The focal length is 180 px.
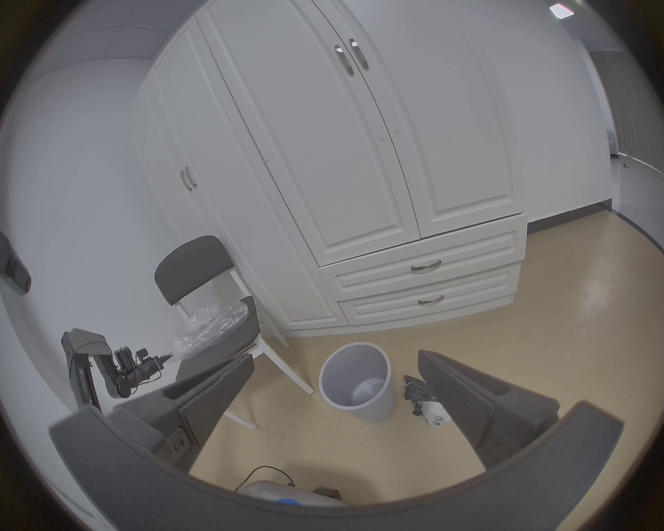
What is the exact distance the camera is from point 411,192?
1.624ft

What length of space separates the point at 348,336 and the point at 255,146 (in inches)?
37.48

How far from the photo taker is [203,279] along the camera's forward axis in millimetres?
719

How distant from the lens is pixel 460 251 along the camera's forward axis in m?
0.528

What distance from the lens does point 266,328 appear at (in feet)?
3.579

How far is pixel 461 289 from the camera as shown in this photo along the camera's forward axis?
0.618 m

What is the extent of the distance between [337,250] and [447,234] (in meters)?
0.384

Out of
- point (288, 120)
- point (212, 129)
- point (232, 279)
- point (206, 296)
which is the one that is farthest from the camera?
point (206, 296)

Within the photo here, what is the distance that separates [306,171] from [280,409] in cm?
98.8

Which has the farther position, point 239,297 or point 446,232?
point 239,297

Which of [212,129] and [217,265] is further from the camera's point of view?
[217,265]

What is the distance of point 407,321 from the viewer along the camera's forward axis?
78.6 cm

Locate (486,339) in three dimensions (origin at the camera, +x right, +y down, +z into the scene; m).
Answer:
(0.628, 0.298, 0.556)

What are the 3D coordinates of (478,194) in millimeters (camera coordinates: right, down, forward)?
(452, -221, 436)

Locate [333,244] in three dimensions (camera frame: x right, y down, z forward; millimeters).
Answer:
(8, -79, 654)

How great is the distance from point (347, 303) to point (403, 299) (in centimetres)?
24.4

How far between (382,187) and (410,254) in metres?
0.243

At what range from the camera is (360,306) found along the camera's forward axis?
0.790 meters

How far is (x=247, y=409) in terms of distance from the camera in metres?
0.713

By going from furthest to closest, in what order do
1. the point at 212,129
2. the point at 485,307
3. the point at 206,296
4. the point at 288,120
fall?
the point at 206,296 → the point at 485,307 → the point at 212,129 → the point at 288,120

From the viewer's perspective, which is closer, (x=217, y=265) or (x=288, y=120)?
(x=288, y=120)

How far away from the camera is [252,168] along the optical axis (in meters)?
0.558

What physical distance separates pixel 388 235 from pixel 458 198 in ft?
0.838
